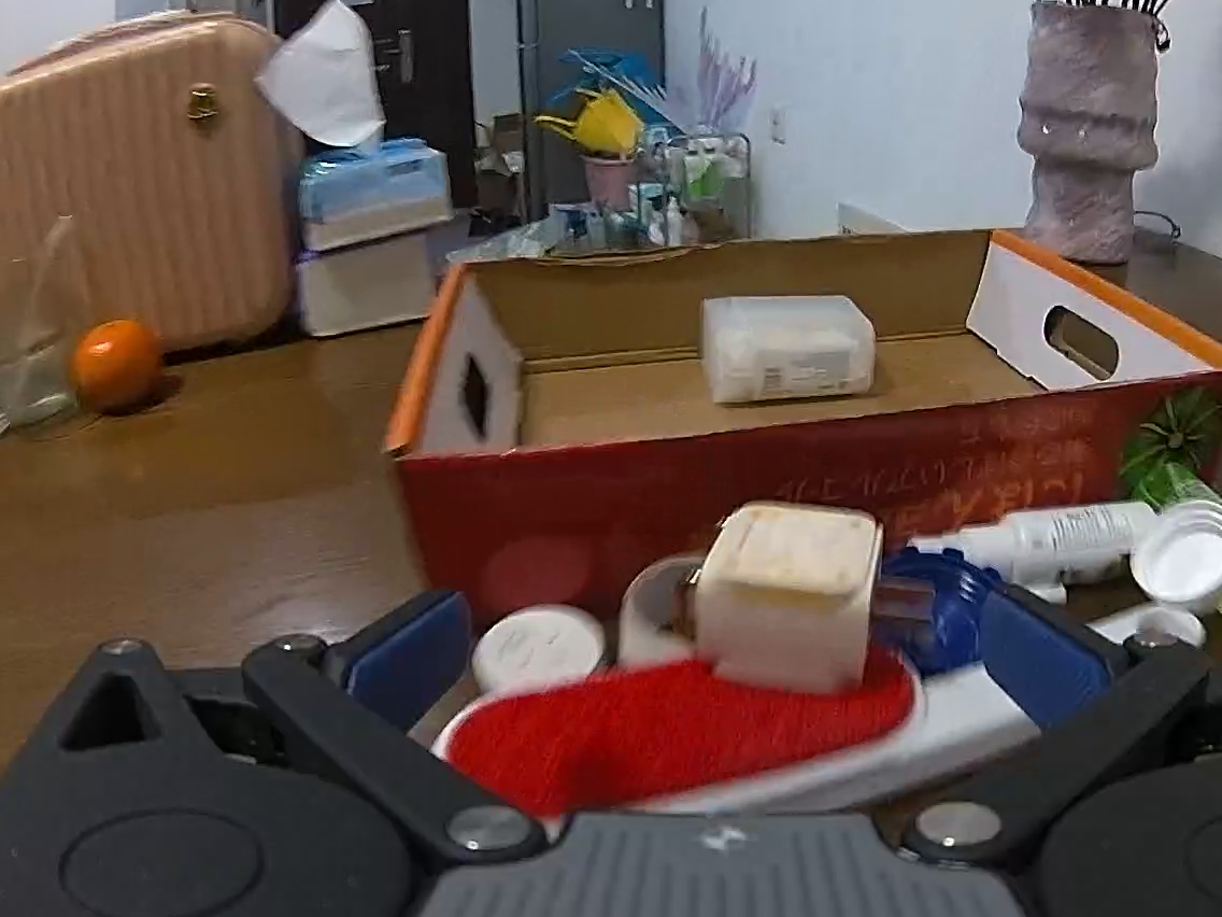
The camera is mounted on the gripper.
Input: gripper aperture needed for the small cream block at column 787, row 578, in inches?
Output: 1.6 inches
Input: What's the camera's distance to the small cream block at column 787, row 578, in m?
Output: 0.186 metres
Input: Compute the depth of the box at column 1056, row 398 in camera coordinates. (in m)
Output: 0.261 metres
